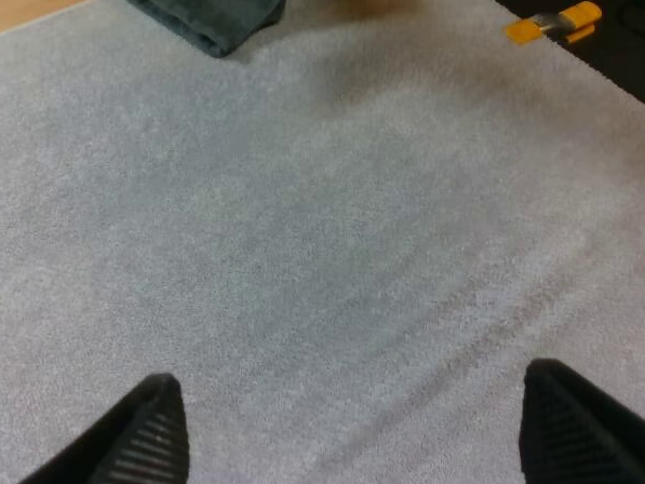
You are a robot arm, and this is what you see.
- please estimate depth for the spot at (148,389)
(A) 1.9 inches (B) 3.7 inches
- B
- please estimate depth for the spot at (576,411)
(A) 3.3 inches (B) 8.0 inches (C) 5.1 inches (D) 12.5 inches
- A
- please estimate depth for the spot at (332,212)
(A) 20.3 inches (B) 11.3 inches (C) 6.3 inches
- A
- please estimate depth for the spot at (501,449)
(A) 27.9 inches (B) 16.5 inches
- B
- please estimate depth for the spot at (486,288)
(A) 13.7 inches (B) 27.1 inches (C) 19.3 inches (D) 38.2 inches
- C
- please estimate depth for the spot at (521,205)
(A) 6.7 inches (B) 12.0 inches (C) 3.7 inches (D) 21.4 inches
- D
